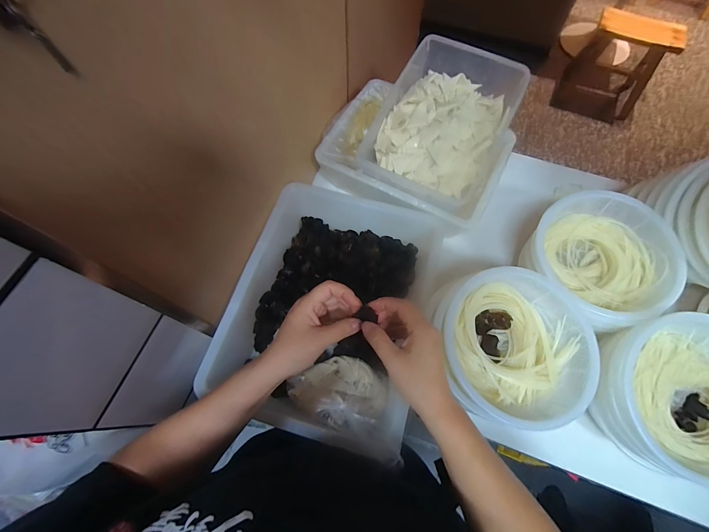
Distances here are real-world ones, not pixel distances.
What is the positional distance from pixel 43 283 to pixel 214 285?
168mm

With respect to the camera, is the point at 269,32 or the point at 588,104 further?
the point at 588,104

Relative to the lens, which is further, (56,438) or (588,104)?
(588,104)

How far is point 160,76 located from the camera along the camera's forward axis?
269 millimetres

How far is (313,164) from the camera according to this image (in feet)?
2.082

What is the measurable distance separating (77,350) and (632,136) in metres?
2.560

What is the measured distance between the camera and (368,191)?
1.843ft

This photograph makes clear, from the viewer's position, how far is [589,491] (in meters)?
1.054

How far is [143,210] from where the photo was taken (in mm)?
313

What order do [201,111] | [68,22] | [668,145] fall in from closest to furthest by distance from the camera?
1. [68,22]
2. [201,111]
3. [668,145]

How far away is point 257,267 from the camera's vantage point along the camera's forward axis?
494mm

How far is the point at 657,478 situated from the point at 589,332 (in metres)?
0.293

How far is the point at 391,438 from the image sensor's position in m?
0.400

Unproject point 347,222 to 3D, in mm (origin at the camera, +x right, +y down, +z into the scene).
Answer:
(-12, -80, 593)

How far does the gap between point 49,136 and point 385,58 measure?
100.0 cm

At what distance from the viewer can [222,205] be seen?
1.325 feet

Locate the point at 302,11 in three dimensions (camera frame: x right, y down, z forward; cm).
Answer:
(-6.7, -33.3, 42.4)

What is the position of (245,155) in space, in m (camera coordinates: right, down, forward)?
(-0.137, -0.140, 0.409)

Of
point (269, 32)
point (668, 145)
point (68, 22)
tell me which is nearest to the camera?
point (68, 22)

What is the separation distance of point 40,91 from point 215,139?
6.46 inches

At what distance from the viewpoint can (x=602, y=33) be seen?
169.6cm

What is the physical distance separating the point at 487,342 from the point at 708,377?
0.893 ft

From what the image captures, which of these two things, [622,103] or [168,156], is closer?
[168,156]
